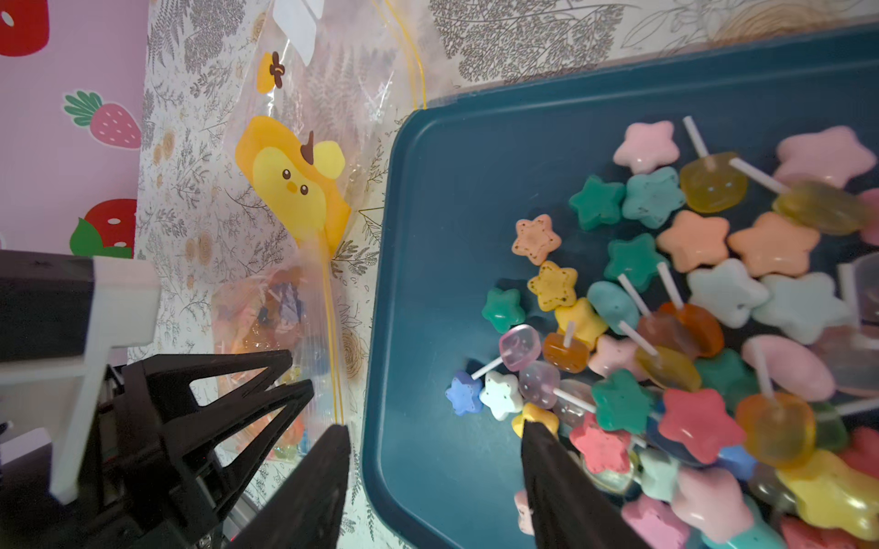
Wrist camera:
To face the blue tray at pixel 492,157 head-on, the hand should translate 3 centimeters right and 6 centimeters up.
Compared with the jaws, the green star at pixel 596,201 is off to the right.
In the gripper's forward direction, the gap from the tips to the blue tray measures 13 centimeters.
The fingertips would come level with the green star at pixel 596,201 after a forward move of 8 centimeters.
